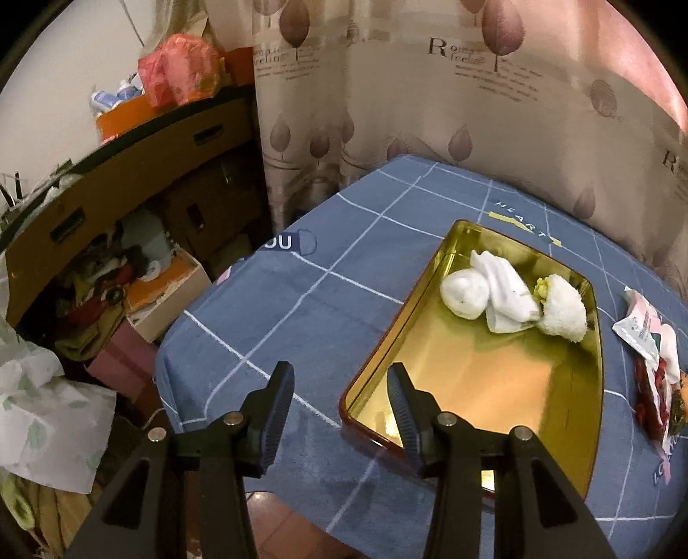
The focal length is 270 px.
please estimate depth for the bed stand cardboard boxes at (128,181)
about 39.7 cm
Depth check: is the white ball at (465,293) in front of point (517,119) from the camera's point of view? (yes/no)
yes
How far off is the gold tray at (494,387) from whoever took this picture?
about 17.6 cm
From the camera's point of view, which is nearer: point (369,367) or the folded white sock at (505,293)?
point (369,367)
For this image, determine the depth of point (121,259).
about 61.4 cm
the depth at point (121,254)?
about 61.9 cm
